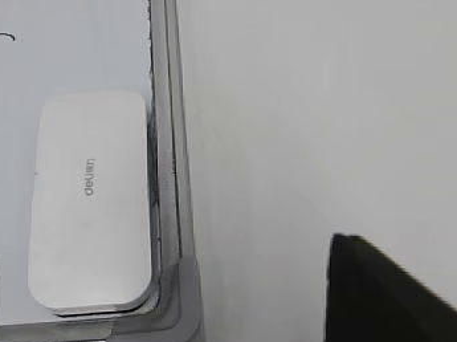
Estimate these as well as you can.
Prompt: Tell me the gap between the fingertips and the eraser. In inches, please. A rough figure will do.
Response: 8 in

